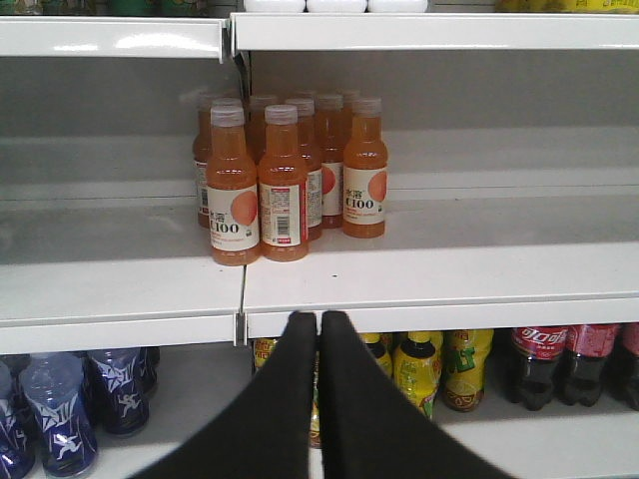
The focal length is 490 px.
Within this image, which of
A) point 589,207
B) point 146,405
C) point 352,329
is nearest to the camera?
point 352,329

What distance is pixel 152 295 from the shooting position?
0.57 meters

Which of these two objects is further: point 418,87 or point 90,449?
point 418,87

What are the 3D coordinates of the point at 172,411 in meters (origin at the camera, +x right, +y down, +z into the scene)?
(-0.235, 0.305, 0.811)

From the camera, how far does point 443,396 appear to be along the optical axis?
0.82m

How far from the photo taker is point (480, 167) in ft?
2.87

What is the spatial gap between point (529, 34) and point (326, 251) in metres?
0.36

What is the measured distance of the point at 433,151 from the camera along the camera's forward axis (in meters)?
0.86

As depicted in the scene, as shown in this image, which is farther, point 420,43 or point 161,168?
point 161,168

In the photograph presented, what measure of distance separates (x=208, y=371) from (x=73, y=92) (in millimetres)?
521

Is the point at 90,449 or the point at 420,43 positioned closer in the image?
the point at 420,43

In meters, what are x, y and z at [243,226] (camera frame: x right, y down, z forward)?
(-0.093, 0.003, 0.622)

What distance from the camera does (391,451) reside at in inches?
2.52

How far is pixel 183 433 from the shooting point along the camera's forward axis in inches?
30.29

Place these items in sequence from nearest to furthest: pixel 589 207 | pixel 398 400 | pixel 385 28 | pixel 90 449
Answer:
pixel 398 400 < pixel 385 28 < pixel 90 449 < pixel 589 207

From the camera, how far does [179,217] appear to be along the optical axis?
0.80 m

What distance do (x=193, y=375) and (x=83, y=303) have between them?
383mm

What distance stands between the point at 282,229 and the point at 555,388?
0.55 m

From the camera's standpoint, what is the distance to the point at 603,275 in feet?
2.05

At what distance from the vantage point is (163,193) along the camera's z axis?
2.744 ft

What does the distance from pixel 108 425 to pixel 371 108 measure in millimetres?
602

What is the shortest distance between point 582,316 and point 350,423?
0.60 metres

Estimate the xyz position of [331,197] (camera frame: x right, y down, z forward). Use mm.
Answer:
(22, -40, 735)
